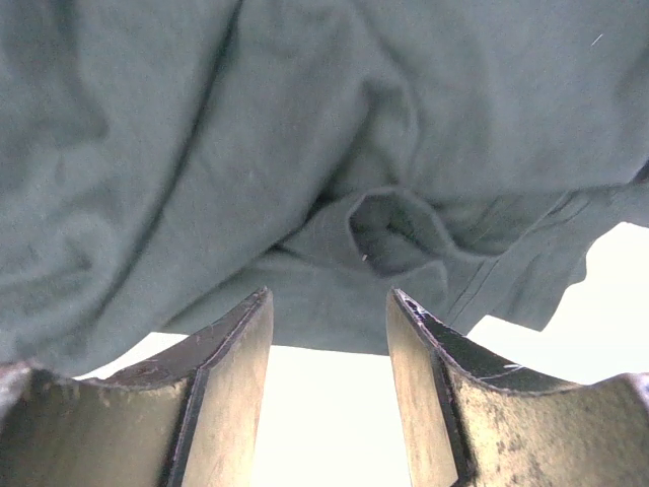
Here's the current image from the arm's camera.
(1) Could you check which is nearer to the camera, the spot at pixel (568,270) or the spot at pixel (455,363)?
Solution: It's the spot at pixel (455,363).
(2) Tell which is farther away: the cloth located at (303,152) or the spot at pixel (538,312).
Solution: It would be the spot at pixel (538,312).
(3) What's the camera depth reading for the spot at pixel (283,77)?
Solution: The depth is 6.9 inches.
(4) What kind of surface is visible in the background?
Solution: The background is a plain, bright white surface.
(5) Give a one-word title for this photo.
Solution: Fabric
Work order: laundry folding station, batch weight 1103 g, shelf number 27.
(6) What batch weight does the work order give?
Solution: The work order gives a batch weight of 1103 g.
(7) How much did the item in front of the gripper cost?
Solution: Can't tell from the photo.
